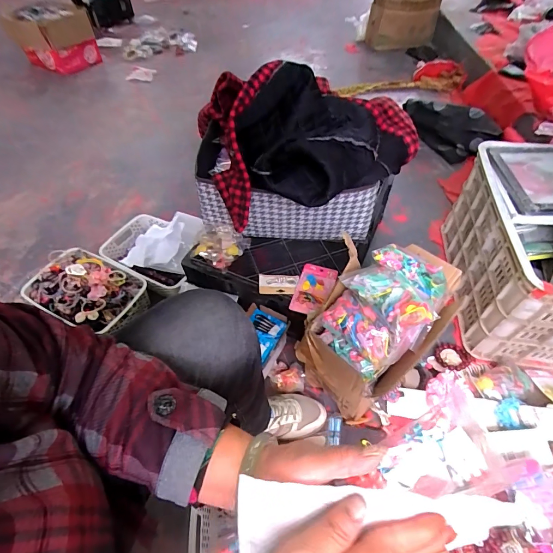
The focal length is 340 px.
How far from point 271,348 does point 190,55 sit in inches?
83.82

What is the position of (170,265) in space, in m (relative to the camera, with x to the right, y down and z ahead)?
(-0.292, -0.031, 0.931)

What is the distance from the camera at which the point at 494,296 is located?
76.3cm

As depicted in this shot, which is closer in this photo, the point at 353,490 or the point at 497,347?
the point at 353,490

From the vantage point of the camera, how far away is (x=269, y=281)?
77.9 cm

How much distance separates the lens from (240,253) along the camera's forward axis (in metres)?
0.836

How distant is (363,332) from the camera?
0.573m

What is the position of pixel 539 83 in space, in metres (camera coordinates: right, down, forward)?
(0.799, -0.587, 1.026)

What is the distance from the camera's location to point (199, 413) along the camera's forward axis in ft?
0.948

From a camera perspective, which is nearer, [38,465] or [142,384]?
[38,465]

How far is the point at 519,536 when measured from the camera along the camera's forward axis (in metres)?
0.615

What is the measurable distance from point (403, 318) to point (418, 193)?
0.815m

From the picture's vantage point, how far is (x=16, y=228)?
1.229m

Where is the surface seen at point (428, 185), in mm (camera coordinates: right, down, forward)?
(562, -337, 1245)

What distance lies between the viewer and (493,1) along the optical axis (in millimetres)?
1927

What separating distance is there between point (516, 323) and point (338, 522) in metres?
0.688

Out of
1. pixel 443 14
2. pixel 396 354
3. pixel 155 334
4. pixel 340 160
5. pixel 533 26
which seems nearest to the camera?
pixel 155 334

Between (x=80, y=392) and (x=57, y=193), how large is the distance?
1383mm

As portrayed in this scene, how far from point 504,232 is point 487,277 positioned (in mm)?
118

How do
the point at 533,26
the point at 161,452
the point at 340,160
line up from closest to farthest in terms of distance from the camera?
the point at 161,452
the point at 340,160
the point at 533,26

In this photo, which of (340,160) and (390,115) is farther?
(390,115)

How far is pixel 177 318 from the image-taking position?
0.389 m

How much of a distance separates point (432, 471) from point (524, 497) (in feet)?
1.848
